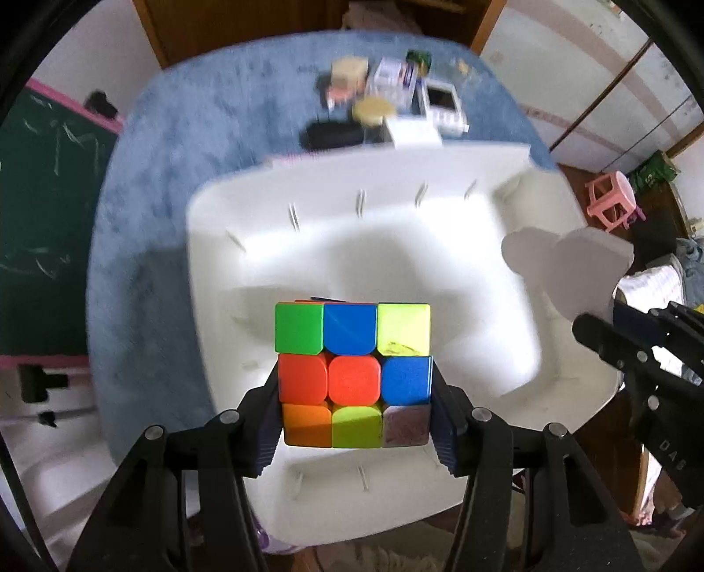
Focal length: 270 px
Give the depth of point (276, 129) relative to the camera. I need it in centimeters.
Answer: About 25.7 cm.
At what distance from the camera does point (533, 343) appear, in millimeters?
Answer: About 233 mm.
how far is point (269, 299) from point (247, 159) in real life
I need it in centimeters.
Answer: About 15.6 cm.
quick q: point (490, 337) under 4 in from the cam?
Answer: No.
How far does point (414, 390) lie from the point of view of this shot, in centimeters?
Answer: About 8.5 cm.
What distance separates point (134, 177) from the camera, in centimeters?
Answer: About 23.3 cm.
